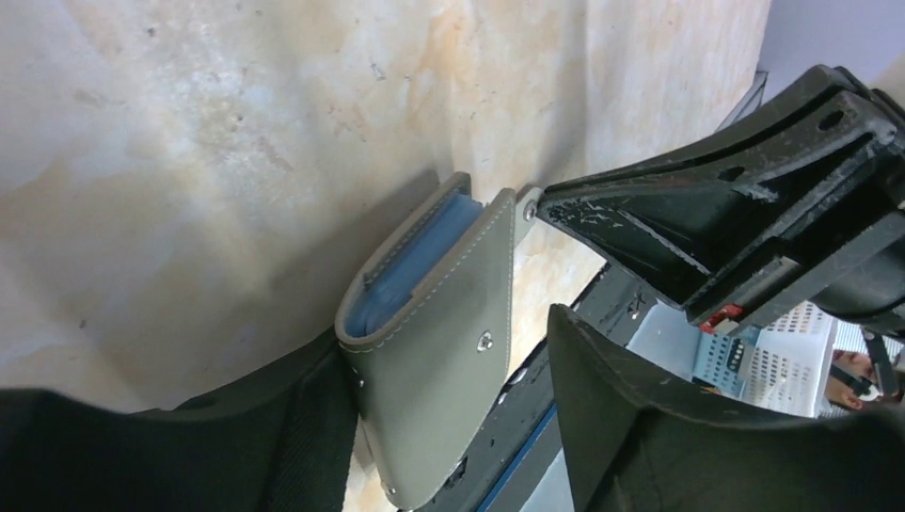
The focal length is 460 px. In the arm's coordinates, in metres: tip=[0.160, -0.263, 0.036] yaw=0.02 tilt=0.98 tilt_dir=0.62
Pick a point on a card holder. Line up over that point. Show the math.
Card holder: at (425, 308)
Spot straight below the gripper: (460, 315)
Error right in the picture: about -0.021 m
Error up in the picture: about 0.012 m
Picture right, in the arm's axes = (cos(yaw), sin(yaw)) = (cos(0.02), sin(0.02)) = (1.000, 0.020)
Picture up, in the arm's axes = (-sin(yaw), cos(yaw)) = (-0.020, 1.000)
Move = error right * picture right + error up * picture up = -0.021 * (1.000, 0.020) + 0.012 * (-0.020, 1.000) = (-0.021, 0.012) m
Target = tip + move = (0.160, -0.263) + (-0.021, 0.012) = (0.139, -0.251) m
Length of the move = sqrt((-0.021)^2 + 0.012^2) = 0.024 m
Lined up before the move (within 0.02 m)? 0.024 >= 0.02, so no
